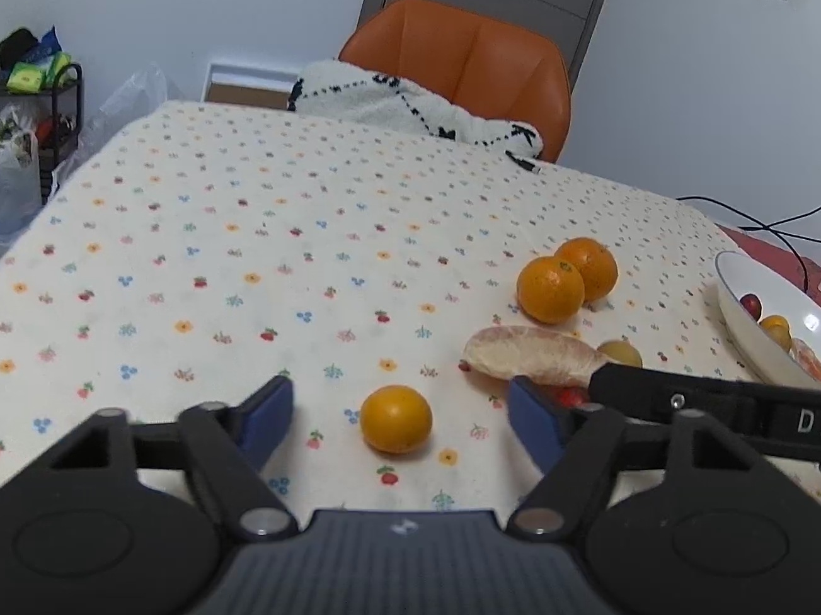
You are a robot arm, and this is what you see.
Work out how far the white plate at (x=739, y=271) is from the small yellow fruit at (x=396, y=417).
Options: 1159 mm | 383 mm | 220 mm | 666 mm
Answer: 383 mm
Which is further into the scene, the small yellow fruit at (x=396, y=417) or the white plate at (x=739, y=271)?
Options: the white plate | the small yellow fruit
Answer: the white plate
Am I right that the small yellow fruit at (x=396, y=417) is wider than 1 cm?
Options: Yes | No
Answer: Yes
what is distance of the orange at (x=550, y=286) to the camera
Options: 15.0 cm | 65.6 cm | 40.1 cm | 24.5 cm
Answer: 24.5 cm
